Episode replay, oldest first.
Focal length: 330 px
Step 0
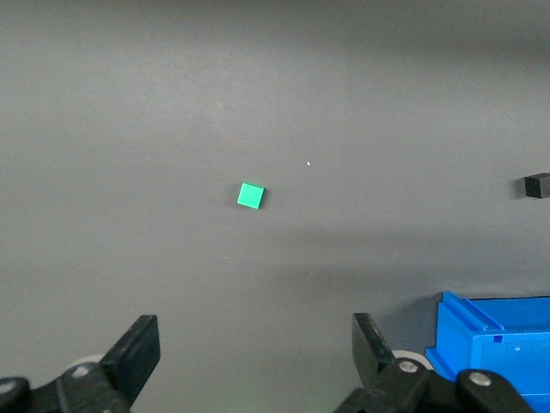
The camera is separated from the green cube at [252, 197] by 574 mm.
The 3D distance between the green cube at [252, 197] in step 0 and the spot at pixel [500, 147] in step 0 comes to 438 mm.
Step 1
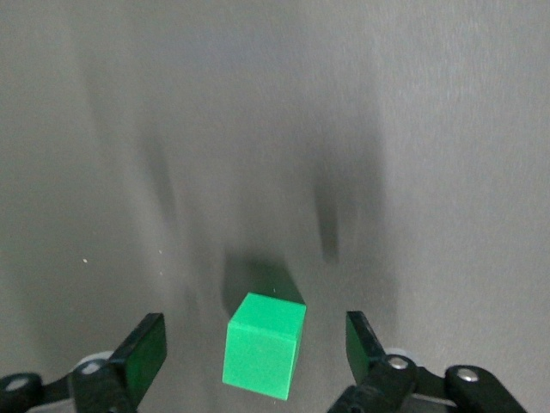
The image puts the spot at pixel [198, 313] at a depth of 203 mm.
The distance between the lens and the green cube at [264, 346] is 158 mm.
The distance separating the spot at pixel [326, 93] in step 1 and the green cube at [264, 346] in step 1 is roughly 126 mm.
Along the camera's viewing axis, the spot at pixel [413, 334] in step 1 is 179 mm out.
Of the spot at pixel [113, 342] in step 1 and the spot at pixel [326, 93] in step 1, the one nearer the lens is the spot at pixel [326, 93] in step 1.
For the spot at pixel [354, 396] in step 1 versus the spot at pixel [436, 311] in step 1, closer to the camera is the spot at pixel [354, 396] in step 1.
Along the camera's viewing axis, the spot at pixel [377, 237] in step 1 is 173 mm out.
